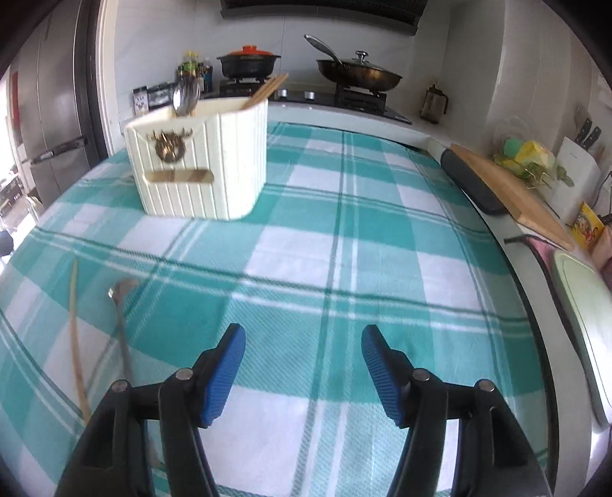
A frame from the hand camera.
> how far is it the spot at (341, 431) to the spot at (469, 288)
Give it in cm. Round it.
21 cm
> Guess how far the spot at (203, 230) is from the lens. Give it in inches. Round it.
Somewhere near 10 in.
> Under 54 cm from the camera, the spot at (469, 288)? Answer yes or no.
Yes.
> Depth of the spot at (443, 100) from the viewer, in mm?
The camera is 770 mm from the spot at (443, 100).
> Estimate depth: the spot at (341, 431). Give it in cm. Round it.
It's roughly 12 cm from the lens.
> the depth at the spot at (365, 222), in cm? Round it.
Depth: 29 cm.
